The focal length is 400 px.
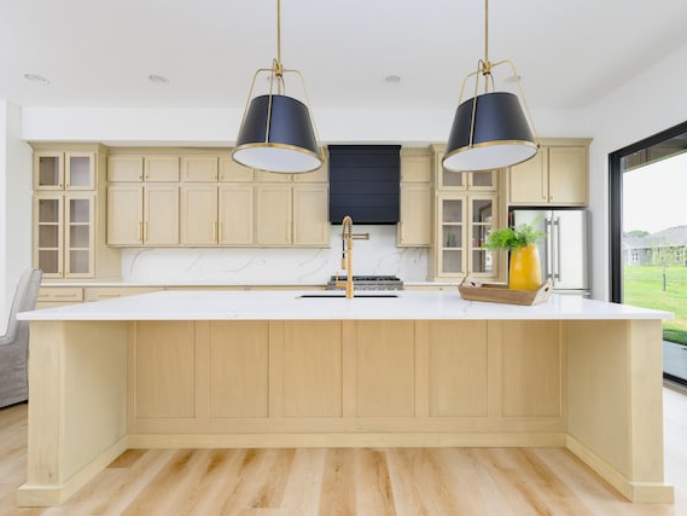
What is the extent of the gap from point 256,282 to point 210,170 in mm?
1374

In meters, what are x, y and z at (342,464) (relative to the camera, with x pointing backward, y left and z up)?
(-2.06, 0.00, -1.06)

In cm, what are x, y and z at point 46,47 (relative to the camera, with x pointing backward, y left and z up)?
(-322, 233, 165)

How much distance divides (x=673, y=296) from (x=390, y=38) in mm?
3238

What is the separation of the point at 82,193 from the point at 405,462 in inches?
171

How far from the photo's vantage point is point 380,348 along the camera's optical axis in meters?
2.23

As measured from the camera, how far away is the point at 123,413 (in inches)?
88.4

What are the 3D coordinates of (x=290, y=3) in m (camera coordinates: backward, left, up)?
(-2.63, 0.34, 1.66)

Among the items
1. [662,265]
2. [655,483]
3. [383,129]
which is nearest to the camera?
[655,483]

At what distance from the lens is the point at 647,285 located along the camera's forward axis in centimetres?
372

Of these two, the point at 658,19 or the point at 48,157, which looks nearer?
the point at 658,19

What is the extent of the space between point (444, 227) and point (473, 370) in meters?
2.52

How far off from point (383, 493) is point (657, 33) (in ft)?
12.0

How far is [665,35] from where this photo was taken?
2.97m

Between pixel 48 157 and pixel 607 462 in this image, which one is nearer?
pixel 607 462

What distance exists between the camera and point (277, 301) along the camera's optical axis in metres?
2.07

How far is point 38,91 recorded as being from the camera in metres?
4.01

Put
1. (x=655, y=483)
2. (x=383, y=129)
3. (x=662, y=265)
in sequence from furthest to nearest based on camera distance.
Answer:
(x=383, y=129)
(x=662, y=265)
(x=655, y=483)

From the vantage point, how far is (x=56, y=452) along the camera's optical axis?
176cm

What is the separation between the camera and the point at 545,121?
4.42 meters

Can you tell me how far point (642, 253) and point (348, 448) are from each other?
343cm

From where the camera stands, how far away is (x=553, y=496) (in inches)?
69.9
